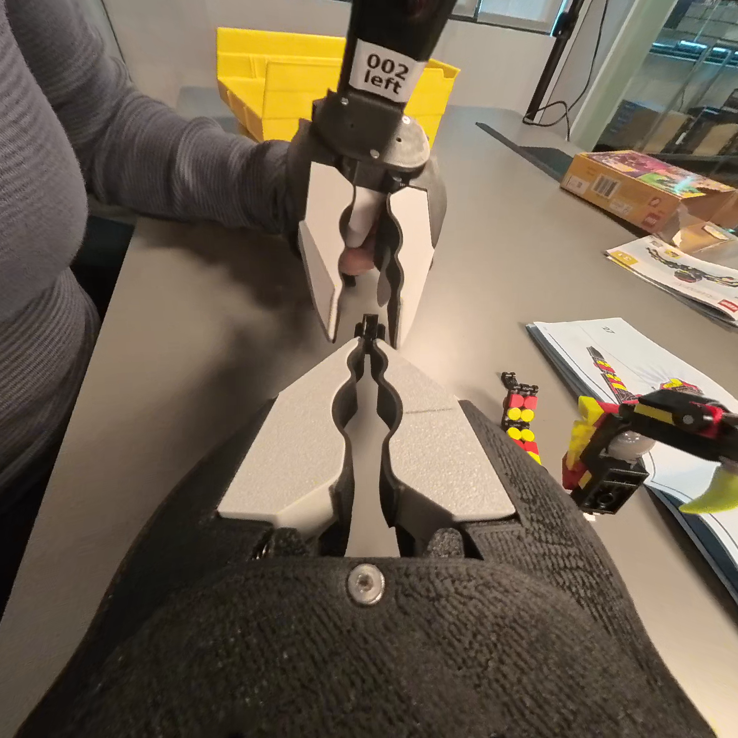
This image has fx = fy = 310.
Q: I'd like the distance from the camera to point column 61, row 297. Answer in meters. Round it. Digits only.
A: 0.22
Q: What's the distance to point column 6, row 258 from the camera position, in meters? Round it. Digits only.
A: 0.15
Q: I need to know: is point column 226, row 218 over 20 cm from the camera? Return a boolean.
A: true
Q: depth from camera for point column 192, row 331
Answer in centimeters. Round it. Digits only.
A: 22
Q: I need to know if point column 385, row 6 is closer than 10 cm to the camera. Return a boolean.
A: false
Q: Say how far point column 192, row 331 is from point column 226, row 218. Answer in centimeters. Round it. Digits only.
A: 14
